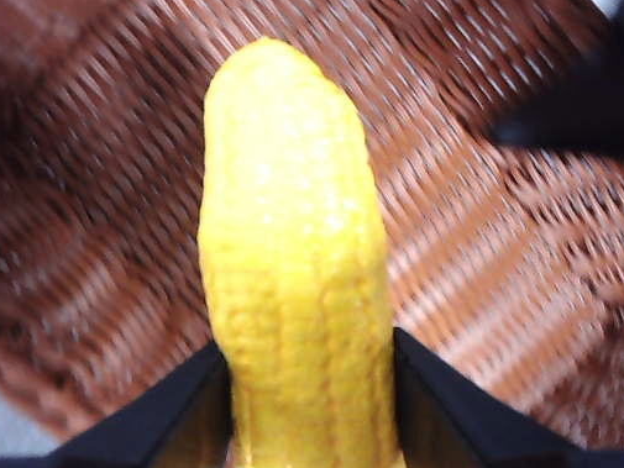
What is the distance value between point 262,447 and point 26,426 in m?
0.23

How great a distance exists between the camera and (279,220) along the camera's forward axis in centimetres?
10.3

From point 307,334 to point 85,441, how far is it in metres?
0.04

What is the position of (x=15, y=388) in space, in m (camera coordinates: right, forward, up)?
(-0.102, 0.194, -0.053)

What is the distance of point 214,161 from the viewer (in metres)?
0.11

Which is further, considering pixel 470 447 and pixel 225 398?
pixel 225 398

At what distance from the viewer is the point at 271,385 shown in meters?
0.10

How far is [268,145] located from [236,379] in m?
0.05

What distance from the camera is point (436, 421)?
0.287 feet

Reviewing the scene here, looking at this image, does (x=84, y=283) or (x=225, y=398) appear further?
(x=84, y=283)

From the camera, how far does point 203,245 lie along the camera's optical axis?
0.353 ft

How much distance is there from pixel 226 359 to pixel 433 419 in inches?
1.60

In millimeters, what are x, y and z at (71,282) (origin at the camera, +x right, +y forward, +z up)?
(-95, 222, -19)

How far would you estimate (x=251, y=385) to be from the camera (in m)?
0.11

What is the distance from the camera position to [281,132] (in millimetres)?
111

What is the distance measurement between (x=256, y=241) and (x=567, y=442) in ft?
0.19

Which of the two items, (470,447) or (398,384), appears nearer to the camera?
(470,447)

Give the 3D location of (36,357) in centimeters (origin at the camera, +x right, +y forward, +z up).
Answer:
(-9.7, 20.0, -4.4)

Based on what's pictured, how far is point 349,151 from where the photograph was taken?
0.11m

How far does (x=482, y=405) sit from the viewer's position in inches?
3.43

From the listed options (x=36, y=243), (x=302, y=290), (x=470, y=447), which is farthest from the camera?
(x=36, y=243)

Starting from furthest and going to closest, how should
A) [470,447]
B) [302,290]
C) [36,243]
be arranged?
[36,243], [302,290], [470,447]
